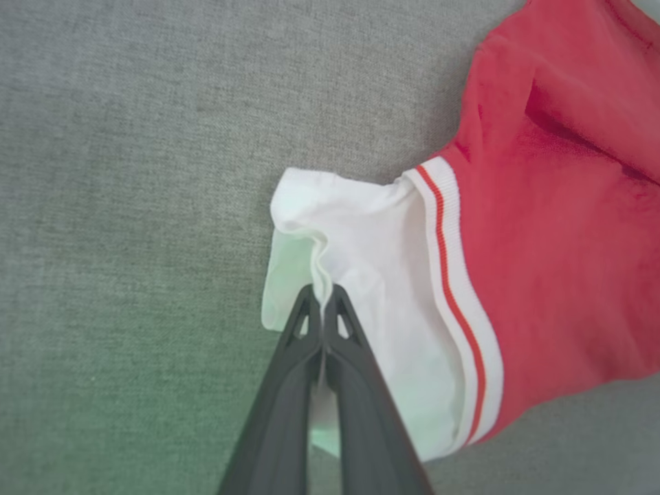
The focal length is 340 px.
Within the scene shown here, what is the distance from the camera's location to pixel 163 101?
0.113 meters

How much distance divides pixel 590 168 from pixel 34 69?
0.784 feet

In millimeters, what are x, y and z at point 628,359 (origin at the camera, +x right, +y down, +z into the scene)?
(149, 56, 165)

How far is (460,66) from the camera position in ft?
0.525

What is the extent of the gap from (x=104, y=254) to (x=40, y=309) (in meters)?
0.024

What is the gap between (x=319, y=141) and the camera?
0.429ft

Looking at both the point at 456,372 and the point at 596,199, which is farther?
the point at 596,199

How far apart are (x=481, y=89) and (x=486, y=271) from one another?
0.076 metres

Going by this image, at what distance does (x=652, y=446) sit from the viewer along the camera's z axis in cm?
18.8

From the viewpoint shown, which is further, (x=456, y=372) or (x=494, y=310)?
(x=494, y=310)

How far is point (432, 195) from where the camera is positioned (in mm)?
118

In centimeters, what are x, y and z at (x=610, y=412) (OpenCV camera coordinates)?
(15.2, 9.0, 18.0)

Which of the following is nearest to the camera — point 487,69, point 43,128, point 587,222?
point 43,128

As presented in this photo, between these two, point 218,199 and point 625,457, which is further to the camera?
point 625,457

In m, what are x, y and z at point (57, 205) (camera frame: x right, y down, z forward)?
(-0.084, -0.013, 0.101)

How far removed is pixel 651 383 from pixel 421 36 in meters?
0.229

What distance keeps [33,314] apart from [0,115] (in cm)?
6.2

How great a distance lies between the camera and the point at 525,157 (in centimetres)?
16.0

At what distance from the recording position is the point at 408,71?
0.491 feet

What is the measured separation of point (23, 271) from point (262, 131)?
0.287 ft

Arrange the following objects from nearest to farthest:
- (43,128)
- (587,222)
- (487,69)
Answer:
(43,128) < (487,69) < (587,222)

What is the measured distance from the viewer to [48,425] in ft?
0.324

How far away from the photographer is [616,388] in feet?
0.595
